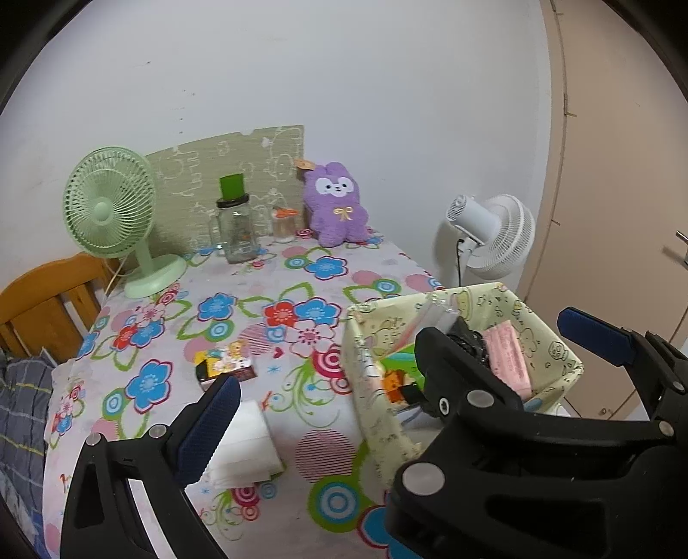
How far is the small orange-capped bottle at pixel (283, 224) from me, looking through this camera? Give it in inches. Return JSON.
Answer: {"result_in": 22.8}
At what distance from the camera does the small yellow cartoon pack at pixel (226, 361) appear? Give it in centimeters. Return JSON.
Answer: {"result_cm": 28.0}
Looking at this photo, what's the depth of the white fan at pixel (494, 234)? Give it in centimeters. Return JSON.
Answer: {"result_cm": 67.6}
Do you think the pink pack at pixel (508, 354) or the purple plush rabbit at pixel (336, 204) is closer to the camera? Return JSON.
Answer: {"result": "pink pack"}
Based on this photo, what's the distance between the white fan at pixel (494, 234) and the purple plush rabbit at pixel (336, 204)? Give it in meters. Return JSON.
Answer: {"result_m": 0.473}
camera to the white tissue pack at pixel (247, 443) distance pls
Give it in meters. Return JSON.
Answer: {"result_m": 0.204}
